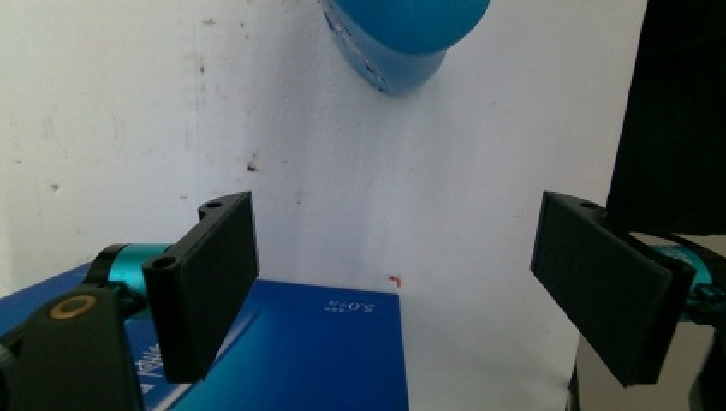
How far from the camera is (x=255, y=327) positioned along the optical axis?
0.730 ft

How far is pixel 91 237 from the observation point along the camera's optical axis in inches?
11.37

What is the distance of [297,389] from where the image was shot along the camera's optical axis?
0.576ft

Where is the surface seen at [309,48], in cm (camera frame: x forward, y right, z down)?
(25.3, -3.7, -10.7)

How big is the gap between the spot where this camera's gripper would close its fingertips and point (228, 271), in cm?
4.9

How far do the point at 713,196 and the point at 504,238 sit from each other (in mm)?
262

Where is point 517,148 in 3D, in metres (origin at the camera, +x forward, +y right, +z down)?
(0.260, 0.109, -0.040)

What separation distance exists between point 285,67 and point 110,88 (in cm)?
12.9

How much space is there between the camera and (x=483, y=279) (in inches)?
11.04

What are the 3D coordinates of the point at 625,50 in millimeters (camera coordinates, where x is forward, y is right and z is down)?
(244, 174, -103)

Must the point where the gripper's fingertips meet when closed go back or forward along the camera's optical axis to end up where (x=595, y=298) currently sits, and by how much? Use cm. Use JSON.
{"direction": "back", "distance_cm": 3.1}

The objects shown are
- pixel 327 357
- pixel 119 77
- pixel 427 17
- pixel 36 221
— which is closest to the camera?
pixel 427 17

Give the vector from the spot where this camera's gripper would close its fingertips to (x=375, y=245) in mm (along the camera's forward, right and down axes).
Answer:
(165, 0, 23)

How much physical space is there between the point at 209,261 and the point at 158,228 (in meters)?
0.240

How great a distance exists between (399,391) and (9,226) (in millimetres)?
324

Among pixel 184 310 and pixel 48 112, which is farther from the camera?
pixel 48 112

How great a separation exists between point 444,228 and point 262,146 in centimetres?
14.5

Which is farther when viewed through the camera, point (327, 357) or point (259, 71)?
point (259, 71)

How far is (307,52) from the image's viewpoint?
0.254m

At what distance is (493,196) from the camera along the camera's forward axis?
0.268 m

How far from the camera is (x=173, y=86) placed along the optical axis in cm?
26.3

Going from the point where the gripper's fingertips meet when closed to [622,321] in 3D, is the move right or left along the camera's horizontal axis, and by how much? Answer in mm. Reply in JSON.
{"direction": "right", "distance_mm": 43}

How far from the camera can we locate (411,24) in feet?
0.363

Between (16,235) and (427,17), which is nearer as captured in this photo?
(427,17)

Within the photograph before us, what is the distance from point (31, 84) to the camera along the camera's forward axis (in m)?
0.268

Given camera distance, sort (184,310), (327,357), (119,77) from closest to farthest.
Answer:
1. (184,310)
2. (327,357)
3. (119,77)

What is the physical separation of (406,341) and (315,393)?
0.133m
